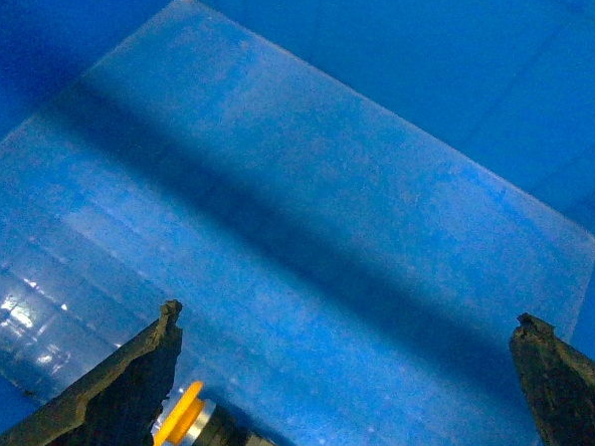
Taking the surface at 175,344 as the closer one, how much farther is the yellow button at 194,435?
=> Approx. 88 millimeters
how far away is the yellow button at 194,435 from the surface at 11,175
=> Approx. 213 millimeters
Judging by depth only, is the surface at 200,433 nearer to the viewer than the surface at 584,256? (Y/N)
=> Y
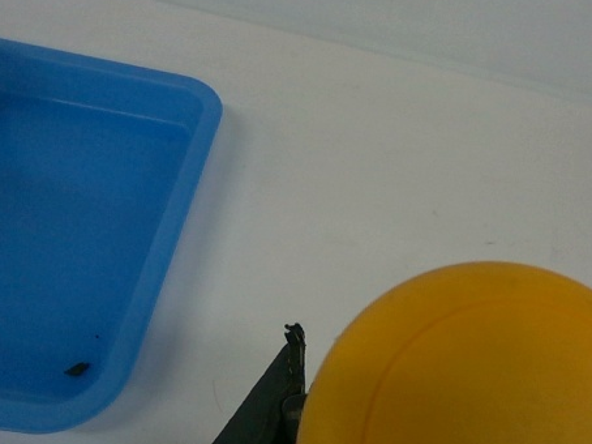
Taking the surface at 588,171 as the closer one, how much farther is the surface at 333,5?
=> Approx. 70 millimeters
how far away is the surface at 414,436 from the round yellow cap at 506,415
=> Approx. 12 millimeters
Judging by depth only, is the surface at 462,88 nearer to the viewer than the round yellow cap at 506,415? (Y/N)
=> N
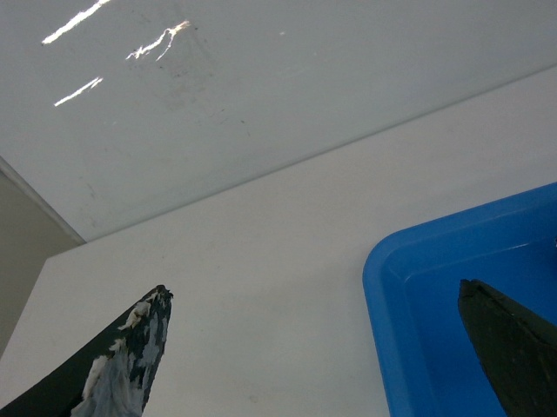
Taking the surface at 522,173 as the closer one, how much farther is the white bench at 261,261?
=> Approx. 75 millimeters
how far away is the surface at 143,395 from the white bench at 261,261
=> Approx. 262 millimeters
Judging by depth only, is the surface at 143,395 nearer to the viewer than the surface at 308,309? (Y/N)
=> Y
